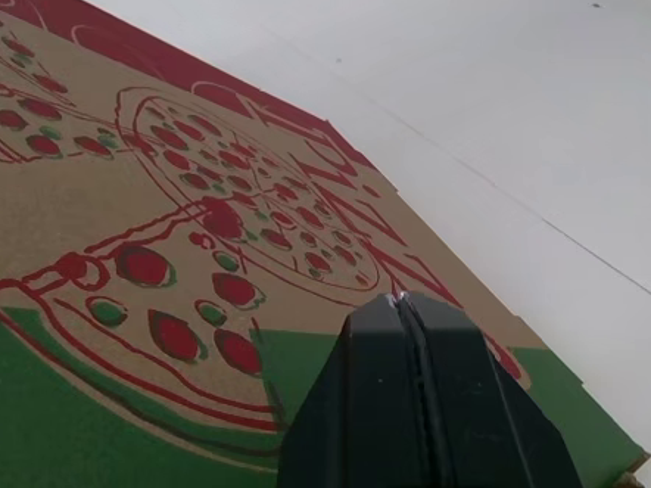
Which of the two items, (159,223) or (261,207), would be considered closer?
(159,223)

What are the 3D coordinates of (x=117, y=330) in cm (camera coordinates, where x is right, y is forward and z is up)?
(-3.2, 9.0, -1.3)

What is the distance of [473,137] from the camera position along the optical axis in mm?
364

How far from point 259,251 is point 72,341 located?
5.9 centimetres

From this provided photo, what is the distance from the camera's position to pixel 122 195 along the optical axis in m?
0.12

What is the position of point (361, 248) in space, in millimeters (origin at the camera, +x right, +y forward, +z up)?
(11, 182, -1)

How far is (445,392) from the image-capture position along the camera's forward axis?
0.216ft

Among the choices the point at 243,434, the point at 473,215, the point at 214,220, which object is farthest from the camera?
the point at 473,215

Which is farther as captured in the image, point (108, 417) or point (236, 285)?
point (236, 285)

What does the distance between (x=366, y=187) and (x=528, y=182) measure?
133 millimetres

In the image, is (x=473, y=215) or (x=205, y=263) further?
(x=473, y=215)

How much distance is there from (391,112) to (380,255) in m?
0.22

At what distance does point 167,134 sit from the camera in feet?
0.54

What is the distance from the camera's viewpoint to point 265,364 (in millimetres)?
101

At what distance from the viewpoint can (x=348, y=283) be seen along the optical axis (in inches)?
6.04

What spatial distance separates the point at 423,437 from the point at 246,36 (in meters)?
0.44

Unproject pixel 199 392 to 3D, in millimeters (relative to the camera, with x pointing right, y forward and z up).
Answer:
(-19, 88, -23)

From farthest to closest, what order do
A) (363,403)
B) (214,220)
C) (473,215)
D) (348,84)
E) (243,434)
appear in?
(348,84)
(473,215)
(214,220)
(243,434)
(363,403)

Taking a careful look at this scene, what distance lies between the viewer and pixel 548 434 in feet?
0.21

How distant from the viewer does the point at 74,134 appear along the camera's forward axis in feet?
0.43

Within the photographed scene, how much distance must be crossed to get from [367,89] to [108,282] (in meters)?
0.33

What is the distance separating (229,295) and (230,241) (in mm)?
23

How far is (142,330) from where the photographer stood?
0.09 metres
